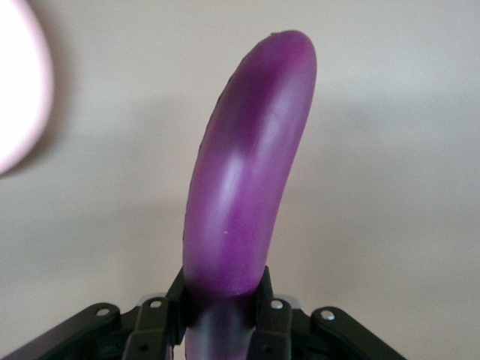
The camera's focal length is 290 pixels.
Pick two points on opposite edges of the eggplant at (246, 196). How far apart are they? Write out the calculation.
Actual size ~ 3.6 cm
Opposite edges: (191, 182), (278, 204)
Size in pixels = sqrt((278 - 191)**2 + (204 - 182)**2) = 90 px
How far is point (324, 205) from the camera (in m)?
0.31
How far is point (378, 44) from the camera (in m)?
0.28
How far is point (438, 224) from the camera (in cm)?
32.6
